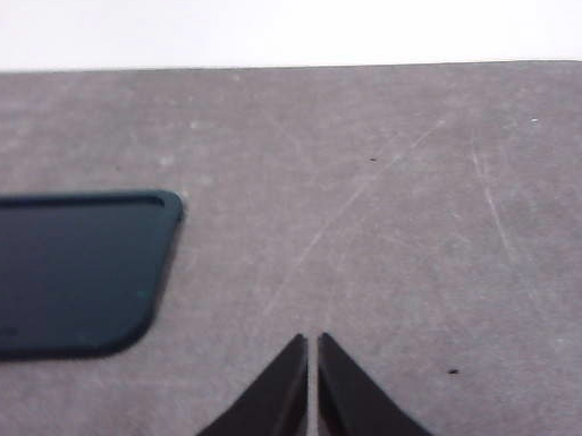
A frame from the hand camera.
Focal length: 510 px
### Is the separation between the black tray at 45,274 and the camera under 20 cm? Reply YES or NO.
NO

